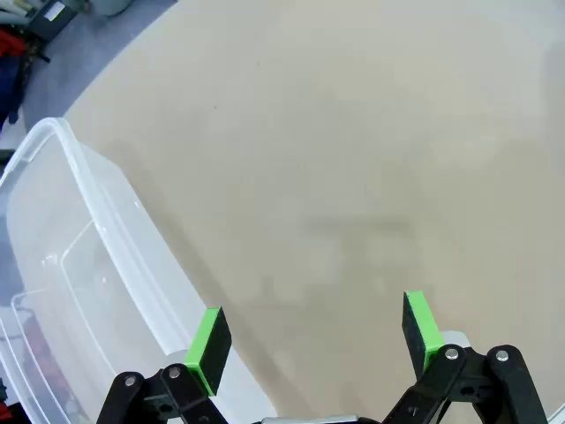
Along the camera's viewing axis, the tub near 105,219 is 7.1 inches out.
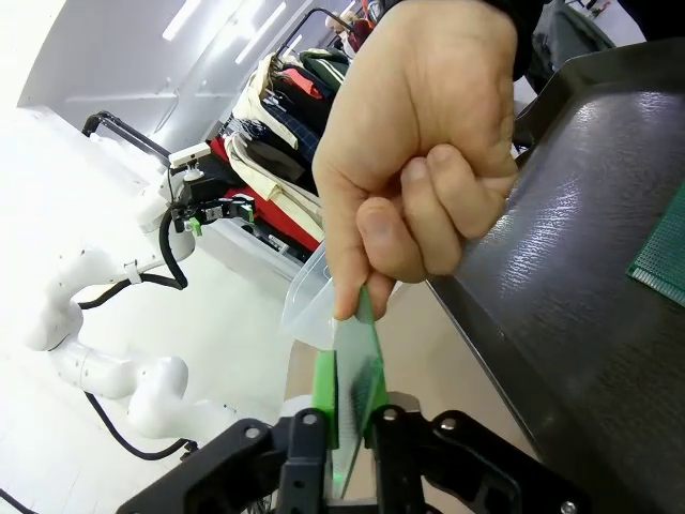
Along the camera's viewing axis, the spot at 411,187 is 6.3 inches out.
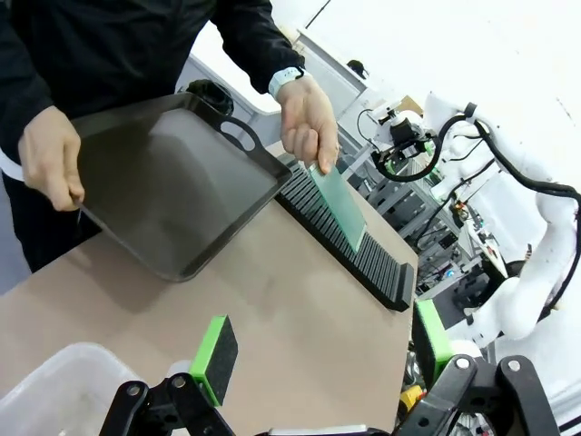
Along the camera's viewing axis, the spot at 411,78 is 135.8 inches out.
